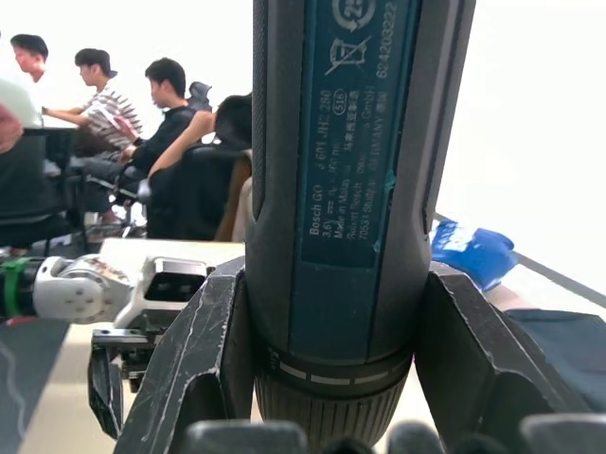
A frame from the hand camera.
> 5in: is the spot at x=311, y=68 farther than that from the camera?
no
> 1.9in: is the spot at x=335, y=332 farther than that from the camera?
yes
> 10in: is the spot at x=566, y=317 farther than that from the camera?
yes
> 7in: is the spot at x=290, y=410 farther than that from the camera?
no
